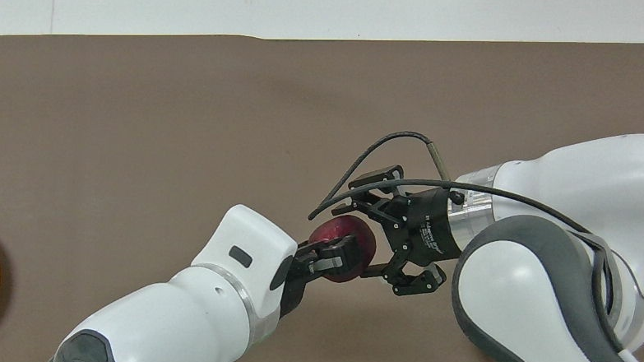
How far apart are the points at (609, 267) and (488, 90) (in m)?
0.603
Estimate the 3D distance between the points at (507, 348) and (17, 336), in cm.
73.2
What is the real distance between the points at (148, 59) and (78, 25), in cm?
13.1
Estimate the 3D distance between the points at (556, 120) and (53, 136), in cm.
81.3
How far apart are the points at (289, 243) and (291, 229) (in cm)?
43.0
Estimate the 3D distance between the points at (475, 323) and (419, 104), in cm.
60.4
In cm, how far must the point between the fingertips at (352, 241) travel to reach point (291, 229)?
21.1
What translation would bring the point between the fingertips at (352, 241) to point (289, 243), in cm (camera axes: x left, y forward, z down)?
7.8, -23.2, 0.7
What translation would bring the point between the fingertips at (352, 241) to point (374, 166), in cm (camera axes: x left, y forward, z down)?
-5.9, 21.0, -12.5
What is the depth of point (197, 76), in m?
0.924
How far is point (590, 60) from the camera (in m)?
0.931
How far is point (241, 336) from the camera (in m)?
0.458
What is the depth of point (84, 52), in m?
0.925
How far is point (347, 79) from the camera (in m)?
0.915
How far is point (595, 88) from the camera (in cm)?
92.7
